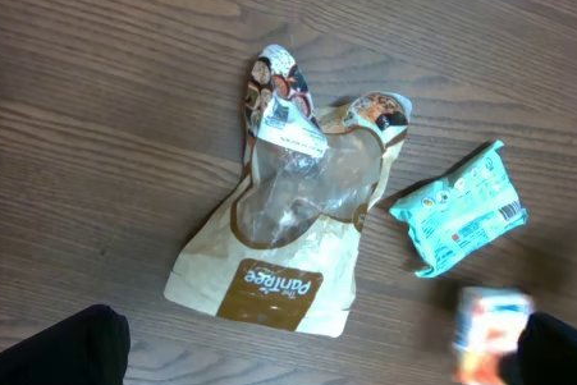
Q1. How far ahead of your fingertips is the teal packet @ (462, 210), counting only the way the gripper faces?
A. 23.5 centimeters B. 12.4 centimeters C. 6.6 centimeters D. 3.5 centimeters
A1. A. 23.5 centimeters

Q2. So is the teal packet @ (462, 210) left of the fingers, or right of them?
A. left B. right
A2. B. right

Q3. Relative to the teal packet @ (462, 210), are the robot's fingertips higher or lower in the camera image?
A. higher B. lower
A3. B. lower

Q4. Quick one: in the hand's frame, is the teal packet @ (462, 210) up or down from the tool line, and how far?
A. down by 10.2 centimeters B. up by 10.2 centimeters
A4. A. down by 10.2 centimeters

